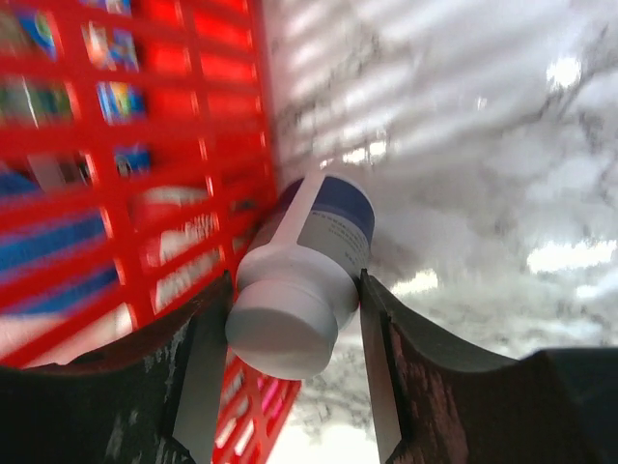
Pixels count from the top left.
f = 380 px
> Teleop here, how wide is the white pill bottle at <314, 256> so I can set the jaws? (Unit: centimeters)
about 4.6 cm
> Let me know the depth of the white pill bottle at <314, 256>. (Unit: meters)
about 0.134 m
